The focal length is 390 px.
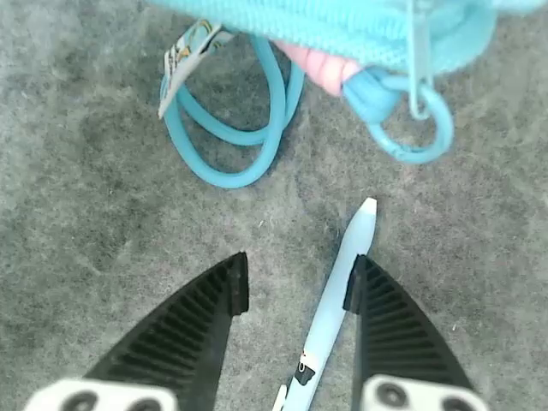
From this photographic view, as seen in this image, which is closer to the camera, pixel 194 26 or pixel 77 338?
pixel 194 26

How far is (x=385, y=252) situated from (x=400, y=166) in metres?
0.036

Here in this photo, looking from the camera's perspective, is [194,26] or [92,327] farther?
[92,327]

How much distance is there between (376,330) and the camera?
9.7 cm

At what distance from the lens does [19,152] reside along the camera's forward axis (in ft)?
0.504

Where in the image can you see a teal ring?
[417,129]

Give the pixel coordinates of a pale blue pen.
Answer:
[338, 312]

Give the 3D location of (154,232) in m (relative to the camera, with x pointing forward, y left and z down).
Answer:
(0.159, 0.052, 0.011)

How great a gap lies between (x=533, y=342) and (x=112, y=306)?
0.180 metres

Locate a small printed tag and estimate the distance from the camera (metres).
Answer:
(184, 56), 0.131 metres

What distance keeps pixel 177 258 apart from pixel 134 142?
5.0 centimetres

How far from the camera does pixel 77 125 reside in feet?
0.499

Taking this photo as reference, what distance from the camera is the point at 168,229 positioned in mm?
158

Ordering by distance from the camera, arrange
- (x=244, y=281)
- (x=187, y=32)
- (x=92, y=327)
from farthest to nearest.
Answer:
(x=92, y=327) > (x=187, y=32) > (x=244, y=281)

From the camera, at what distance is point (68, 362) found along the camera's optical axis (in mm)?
167

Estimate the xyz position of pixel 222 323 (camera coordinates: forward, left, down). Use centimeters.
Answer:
(10.7, 1.7, 3.3)

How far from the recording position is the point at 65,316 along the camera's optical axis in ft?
0.538

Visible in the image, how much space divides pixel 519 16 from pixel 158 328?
0.167 metres

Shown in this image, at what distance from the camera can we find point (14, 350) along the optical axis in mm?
166

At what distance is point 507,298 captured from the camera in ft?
0.535
